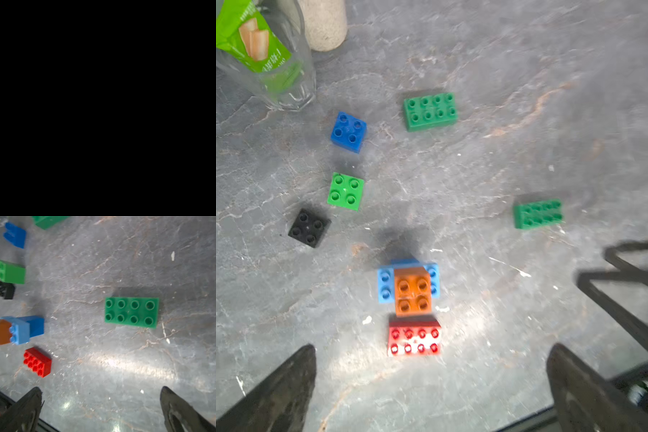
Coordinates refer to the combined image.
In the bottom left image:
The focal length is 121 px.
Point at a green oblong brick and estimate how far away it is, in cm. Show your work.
Location: (131, 312)
Edge pixels: (104, 310), (158, 313)
Apparent size = sqrt((158 - 104)^2 + (313 - 310)^2) = 54 px
Physical size ≈ 6.4 cm
Depth = focal length * physical size / apparent size = 121 * 6.4 / 54 = 14.3 cm
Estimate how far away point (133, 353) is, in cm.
17.0
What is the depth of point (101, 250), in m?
0.170
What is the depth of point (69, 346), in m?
0.226
